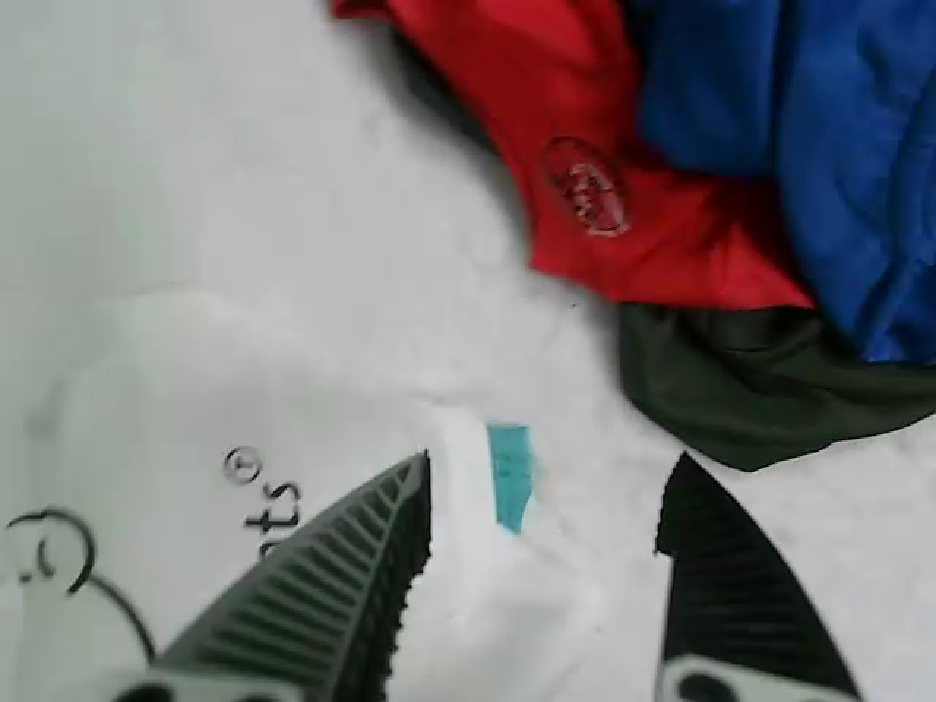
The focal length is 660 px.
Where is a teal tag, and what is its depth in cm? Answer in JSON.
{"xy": [511, 470], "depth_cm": 23.8}
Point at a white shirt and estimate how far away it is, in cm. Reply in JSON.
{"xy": [176, 397], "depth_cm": 27.2}
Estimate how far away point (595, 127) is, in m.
0.196
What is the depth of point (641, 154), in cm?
19.6
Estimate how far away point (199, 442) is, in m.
0.272
